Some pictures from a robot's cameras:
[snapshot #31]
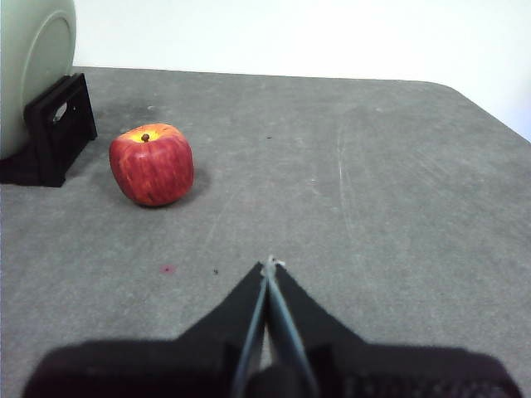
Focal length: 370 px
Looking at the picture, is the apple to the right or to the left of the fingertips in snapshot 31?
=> left
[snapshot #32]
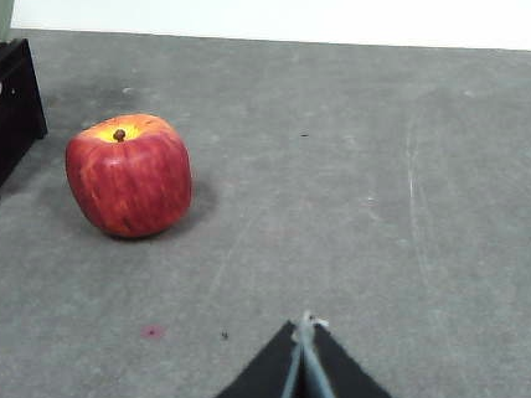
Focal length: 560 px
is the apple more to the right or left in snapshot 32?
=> left
